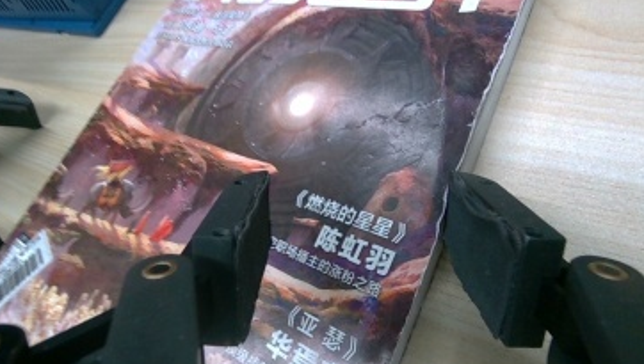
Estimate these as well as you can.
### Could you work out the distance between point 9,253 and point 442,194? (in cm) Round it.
19

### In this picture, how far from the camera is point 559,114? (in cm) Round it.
12

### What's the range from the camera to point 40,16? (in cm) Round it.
27

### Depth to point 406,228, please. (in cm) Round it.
12

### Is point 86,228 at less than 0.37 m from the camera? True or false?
true

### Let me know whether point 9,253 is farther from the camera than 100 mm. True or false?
true

